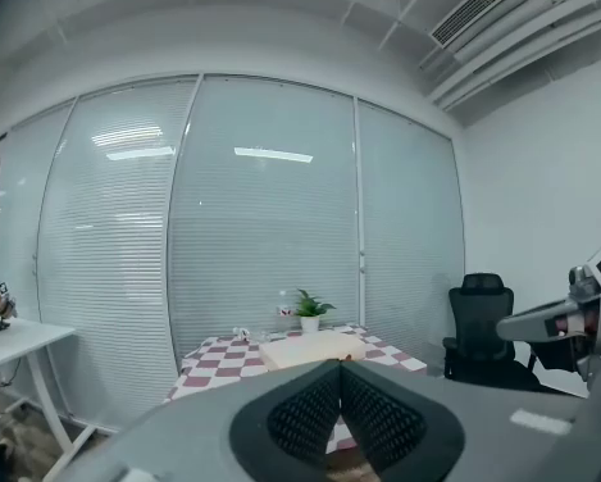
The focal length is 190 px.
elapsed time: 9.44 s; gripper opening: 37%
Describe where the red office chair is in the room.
The office chair is black, not red, and it stands on the right side near the white wall.
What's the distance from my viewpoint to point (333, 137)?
1.227 m
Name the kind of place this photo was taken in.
An office room with glass partitions
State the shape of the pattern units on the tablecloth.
Squares, in a checkered pattern
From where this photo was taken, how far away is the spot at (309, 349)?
0.595 m
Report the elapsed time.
The elapsed time is 9.44 s.
